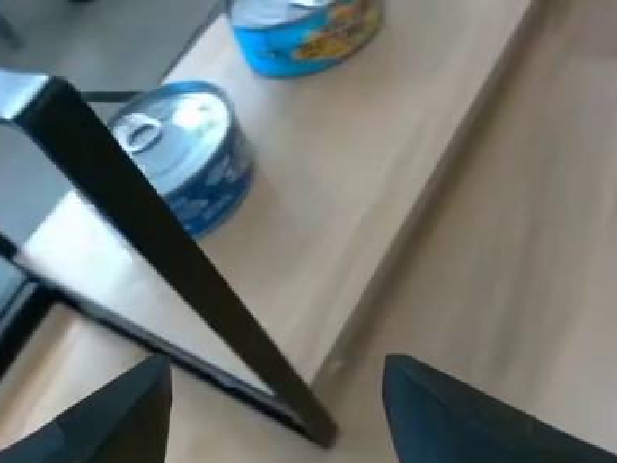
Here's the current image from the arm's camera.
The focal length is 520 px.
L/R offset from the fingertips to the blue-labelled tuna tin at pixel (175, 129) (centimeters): 4.0 left
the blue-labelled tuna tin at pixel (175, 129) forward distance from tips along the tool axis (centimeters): 16.1
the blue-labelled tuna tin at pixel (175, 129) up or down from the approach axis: up
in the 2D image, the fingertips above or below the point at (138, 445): above
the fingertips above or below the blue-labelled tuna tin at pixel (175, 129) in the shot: below
